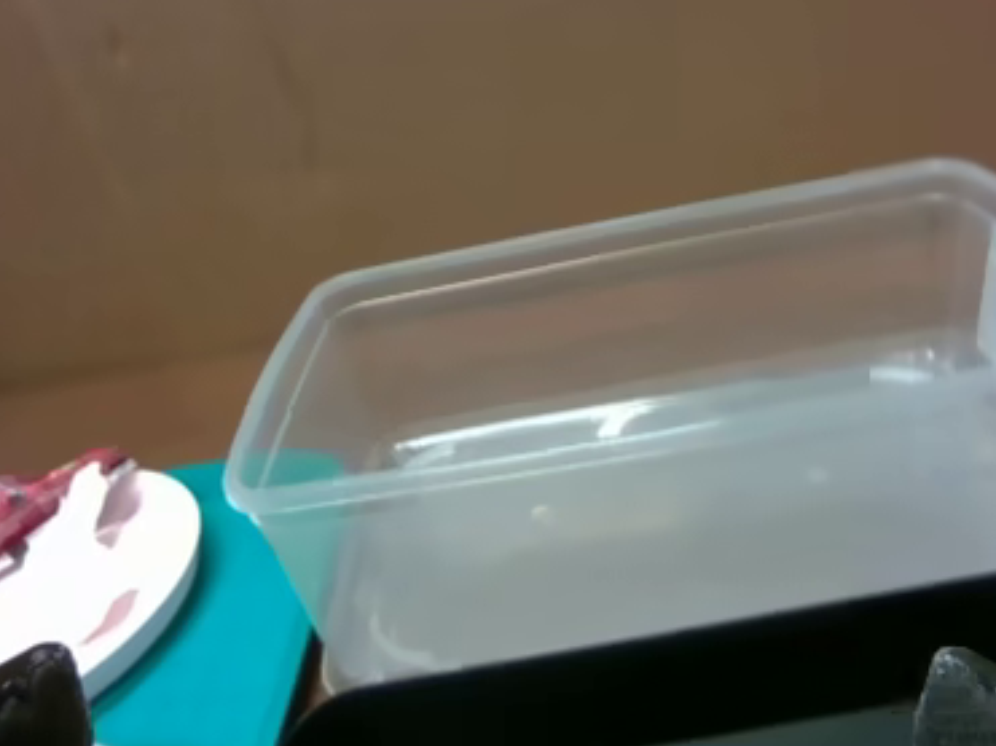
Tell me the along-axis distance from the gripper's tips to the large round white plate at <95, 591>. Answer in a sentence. To be level with the large round white plate at <95, 591>, the gripper must still advance 10.3in.
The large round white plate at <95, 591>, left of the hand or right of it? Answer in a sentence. To bring the tool in line with the large round white plate at <95, 591>, nudge it left.
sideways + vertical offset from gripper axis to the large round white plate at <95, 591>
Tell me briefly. Shift 7.7in left and 7.7in down.
